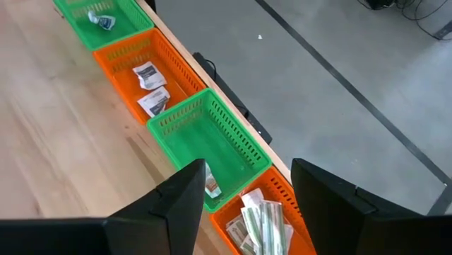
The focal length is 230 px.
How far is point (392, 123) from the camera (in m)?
1.605
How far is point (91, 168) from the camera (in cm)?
33.0
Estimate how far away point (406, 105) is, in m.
1.709
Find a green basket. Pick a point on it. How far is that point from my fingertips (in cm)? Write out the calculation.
Where the fingertips would meet: at (252, 166), depth ≈ 10.9 cm
Green basket: at (134, 22), depth ≈ 43.6 cm
Ahead = object depth - fingertip depth = 43.6 - 10.9 = 32.7 cm
Right of the fingertips ≈ -19.4 cm
Down from the fingertips ≈ -22.0 cm
Distance = sqrt(ahead^2 + right^2 + down^2) = sqrt(32.7^2 + (-19.4)^2 + (-22.0)^2) = 43.9 cm
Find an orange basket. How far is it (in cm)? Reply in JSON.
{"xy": [145, 48], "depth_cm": 40.2}
